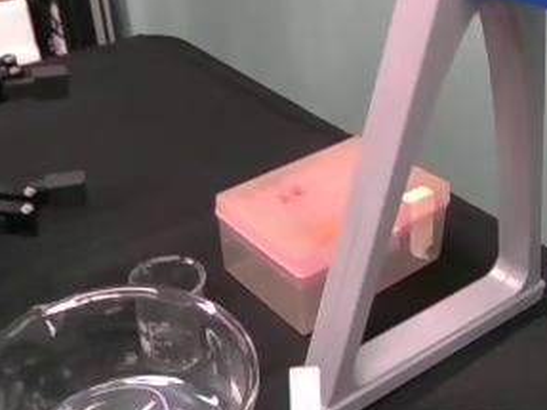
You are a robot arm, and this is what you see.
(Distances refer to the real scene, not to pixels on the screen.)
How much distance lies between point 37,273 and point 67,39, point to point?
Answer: 849 millimeters
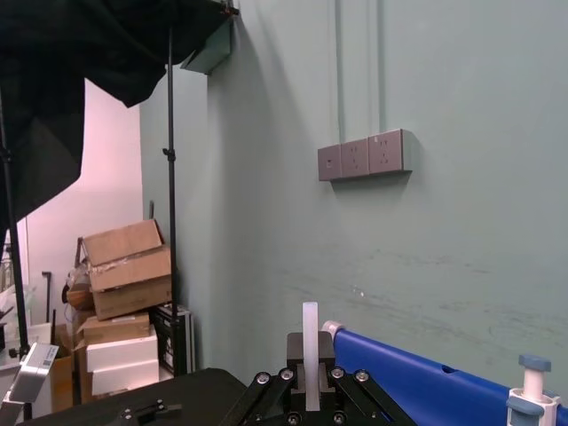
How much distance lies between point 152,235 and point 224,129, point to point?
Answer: 746 millimeters
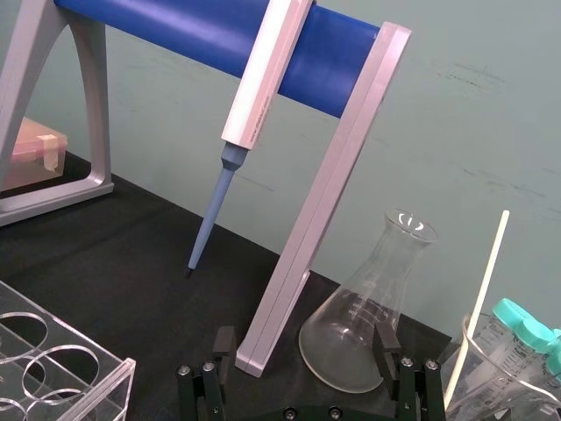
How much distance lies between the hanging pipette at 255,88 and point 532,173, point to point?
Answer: 518 millimeters
